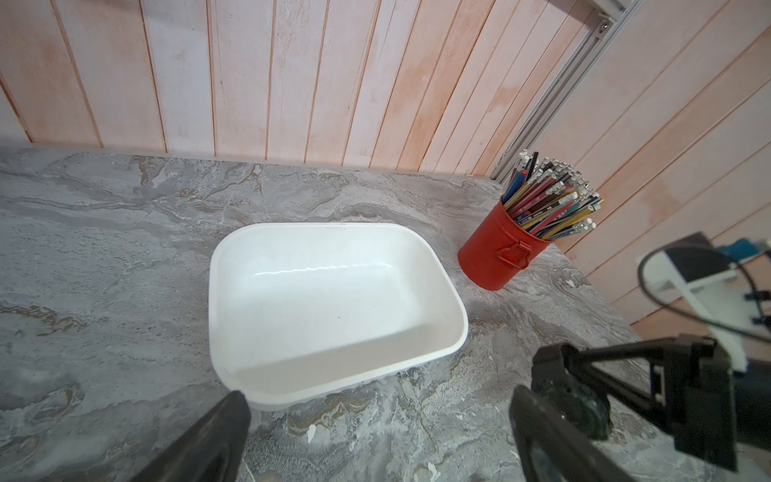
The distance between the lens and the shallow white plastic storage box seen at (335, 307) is 0.31 m.
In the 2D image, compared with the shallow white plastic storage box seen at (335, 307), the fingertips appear lower.
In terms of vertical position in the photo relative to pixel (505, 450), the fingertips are further up.
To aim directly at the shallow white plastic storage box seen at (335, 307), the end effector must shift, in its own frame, down.
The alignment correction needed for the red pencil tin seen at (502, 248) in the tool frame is 0.17 m right and 0.08 m down.
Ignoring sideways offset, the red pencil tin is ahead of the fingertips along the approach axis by 0.27 m.
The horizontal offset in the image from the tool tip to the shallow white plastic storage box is 0.05 m left.
